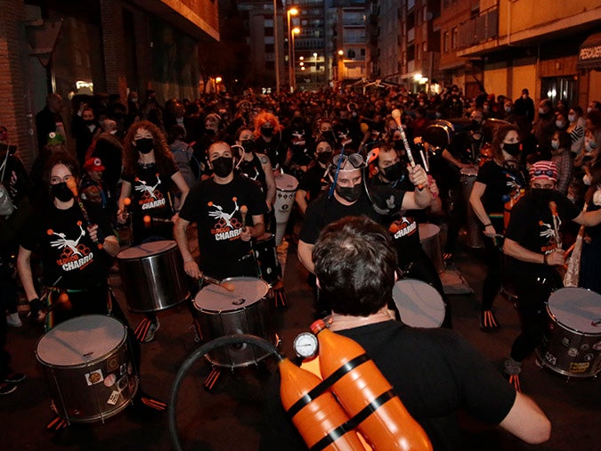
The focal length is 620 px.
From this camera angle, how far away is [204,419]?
17.1 ft

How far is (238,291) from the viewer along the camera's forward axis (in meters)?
5.28

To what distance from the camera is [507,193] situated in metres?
6.51

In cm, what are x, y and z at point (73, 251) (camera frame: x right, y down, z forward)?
(-179, 21, 507)

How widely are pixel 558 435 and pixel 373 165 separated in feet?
13.1

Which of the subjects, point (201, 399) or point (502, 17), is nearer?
point (201, 399)

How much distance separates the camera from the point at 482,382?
201 centimetres

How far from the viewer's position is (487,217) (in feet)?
20.7

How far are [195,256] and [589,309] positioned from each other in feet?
20.2

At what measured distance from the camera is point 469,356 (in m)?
2.04

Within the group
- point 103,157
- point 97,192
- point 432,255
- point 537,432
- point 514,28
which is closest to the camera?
point 537,432

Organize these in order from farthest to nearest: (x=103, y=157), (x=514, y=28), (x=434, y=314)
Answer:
(x=514, y=28) > (x=103, y=157) > (x=434, y=314)

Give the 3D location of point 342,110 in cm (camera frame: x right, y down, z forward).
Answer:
(145, -393, 2134)

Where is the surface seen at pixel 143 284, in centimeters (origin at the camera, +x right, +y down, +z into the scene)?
(-148, 56, 603)

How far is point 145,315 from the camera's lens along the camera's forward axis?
267 inches

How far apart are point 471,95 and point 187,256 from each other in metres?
29.8

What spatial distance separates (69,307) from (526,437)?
4.03 m

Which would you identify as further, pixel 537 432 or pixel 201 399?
pixel 201 399

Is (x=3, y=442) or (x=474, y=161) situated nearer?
(x=3, y=442)

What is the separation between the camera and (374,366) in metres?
1.72

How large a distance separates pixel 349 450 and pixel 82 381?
10.8 feet

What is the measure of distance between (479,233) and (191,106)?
12.1 meters

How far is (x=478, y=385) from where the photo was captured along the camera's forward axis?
6.58 ft
